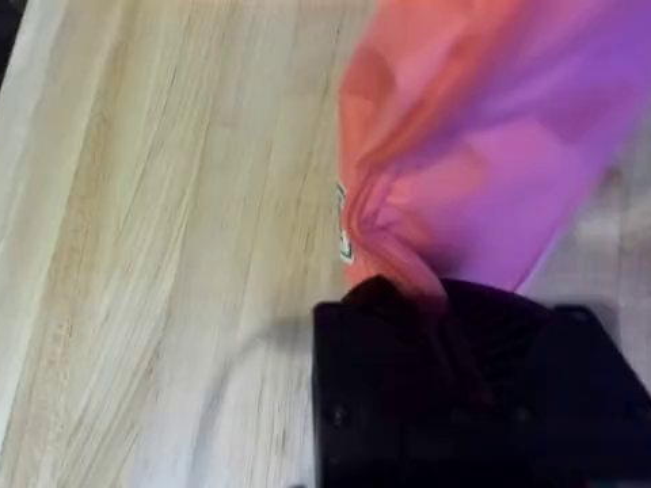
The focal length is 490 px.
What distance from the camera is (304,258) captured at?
0.272 metres

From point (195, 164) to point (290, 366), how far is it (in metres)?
0.137

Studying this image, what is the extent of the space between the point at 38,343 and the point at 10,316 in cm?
3.1

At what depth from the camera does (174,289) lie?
286 mm

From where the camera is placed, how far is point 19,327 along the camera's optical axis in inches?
11.99

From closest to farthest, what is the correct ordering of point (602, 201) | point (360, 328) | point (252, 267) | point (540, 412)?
point (540, 412), point (360, 328), point (602, 201), point (252, 267)

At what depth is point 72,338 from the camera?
29.4 cm

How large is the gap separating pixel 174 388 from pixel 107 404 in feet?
0.141

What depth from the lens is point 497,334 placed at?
134mm

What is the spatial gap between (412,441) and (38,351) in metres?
0.275

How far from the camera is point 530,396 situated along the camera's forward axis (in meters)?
0.114

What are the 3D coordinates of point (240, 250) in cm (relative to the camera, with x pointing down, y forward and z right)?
(0.4, 28.2, -4.9)

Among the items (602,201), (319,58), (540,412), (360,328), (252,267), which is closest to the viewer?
(540,412)

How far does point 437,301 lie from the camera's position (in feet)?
0.494

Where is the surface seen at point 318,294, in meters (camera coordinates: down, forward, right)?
(0.027, 0.266, -0.004)

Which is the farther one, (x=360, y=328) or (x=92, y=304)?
(x=92, y=304)

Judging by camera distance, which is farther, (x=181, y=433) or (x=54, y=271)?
(x=54, y=271)

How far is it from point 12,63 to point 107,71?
88mm

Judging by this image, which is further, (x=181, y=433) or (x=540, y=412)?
(x=181, y=433)

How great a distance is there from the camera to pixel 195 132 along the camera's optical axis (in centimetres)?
30.9

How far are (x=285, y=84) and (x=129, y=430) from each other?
0.221 metres

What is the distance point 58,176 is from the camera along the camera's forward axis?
0.326 meters

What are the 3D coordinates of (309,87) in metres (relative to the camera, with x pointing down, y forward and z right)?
(-0.094, 0.297, -0.010)
